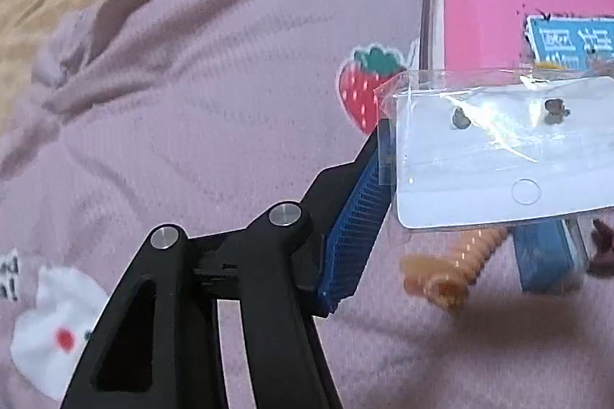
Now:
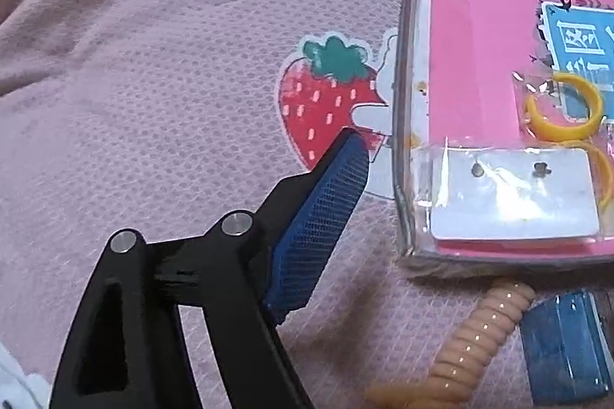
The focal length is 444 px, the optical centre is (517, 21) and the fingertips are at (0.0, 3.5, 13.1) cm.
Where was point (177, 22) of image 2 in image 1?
[258, 42]
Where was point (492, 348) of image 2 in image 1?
[492, 246]
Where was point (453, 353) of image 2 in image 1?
[462, 243]
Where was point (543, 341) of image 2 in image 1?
[526, 240]
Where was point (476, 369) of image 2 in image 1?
[479, 258]
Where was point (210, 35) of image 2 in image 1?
[284, 49]
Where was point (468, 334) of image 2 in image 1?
[473, 233]
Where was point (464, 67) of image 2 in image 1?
[470, 64]
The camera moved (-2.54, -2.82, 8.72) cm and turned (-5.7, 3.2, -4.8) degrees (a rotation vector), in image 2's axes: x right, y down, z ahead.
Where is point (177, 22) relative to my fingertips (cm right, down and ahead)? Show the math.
Same point in image 1: (258, 42)
Lens distortion: too large to triangulate
Estimated depth ~ 17.4 cm
Right of the camera ~ -17.0 cm
Down from the camera ~ 0.1 cm
From the fingertips = (right, down, depth) - fingertips = (-17.0, 0.1, 17.4) - (0.0, 3.5, 13.1) = (-17.0, -3.4, 4.3) cm
Is that point where the fingertips would close? no
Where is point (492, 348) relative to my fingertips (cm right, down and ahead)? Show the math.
Same point in image 1: (492, 246)
Lens distortion: too large to triangulate
Estimated depth ~ 12.8 cm
Right of the camera ~ -0.9 cm
Down from the camera ~ 11.8 cm
From the fingertips = (right, down, depth) - fingertips = (-0.9, 11.8, 12.8) - (0.0, 3.5, 13.1) = (-0.9, 8.3, -0.3) cm
Is that point where the fingertips would close? no
